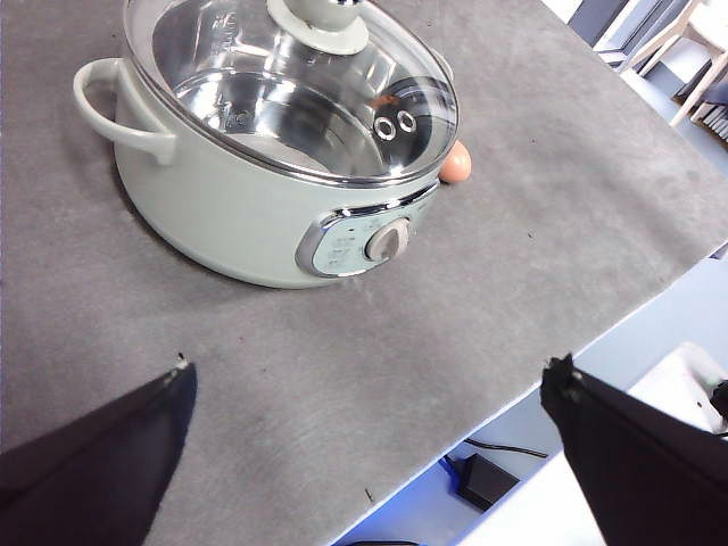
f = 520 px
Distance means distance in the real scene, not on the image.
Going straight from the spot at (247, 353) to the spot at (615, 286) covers 42.3 cm.
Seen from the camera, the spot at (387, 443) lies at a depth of 38.3 cm.
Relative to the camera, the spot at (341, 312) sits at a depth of 43.2 cm.
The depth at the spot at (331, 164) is 48.4 cm.
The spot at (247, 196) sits 31.9 cm from the camera.
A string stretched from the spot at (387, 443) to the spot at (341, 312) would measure 11.2 cm.
